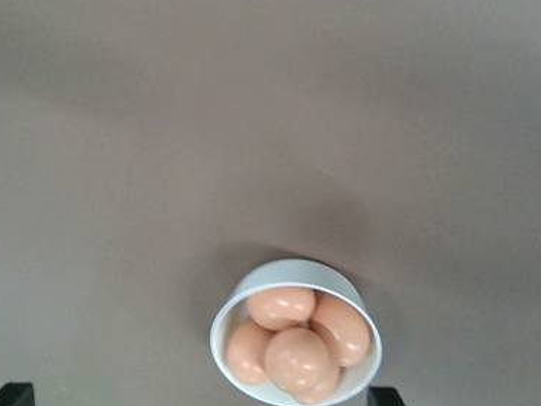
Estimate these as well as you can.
Seen from the wrist camera, if the egg at 296,354 were carried over to a box held by the gripper, which way would the egg at 296,354 move, right or left?
Left

Which direction, left or right, would the egg at 296,354 travel in this view if relocated to the gripper's other side?
Left

